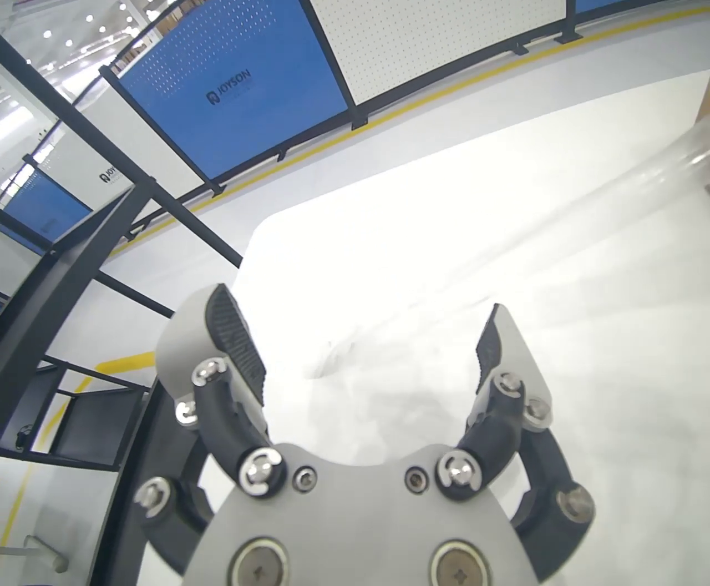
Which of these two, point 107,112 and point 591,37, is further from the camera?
point 107,112

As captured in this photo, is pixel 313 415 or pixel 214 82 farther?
pixel 214 82

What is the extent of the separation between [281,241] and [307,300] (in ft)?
0.382

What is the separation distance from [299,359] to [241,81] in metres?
2.319

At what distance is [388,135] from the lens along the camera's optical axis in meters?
1.750

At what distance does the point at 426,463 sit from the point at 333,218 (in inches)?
11.24

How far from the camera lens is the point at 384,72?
1.769 meters

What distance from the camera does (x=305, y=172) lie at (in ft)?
6.372

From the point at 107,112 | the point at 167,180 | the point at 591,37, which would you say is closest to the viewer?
the point at 591,37

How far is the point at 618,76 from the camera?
1175mm

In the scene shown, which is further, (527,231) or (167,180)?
(167,180)

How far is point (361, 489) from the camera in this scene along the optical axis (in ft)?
0.199

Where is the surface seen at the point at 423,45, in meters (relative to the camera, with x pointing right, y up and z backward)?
(0.400, 1.618, -1.644)

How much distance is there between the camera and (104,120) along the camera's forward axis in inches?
75.10

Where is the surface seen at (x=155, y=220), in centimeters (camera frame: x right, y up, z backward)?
(-227.8, 80.8, -282.5)

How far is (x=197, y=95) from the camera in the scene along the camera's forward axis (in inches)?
71.91

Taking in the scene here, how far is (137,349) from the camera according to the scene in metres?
1.578

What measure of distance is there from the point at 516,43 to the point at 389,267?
92.21 inches

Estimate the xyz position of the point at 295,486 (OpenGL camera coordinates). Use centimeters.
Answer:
(-1.6, -4.6, -6.1)

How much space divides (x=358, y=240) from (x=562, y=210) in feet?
0.570

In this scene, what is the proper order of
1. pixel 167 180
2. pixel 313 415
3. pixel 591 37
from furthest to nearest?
pixel 167 180, pixel 591 37, pixel 313 415

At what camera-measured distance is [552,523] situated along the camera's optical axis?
0.203 ft

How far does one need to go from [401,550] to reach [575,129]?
0.331 metres
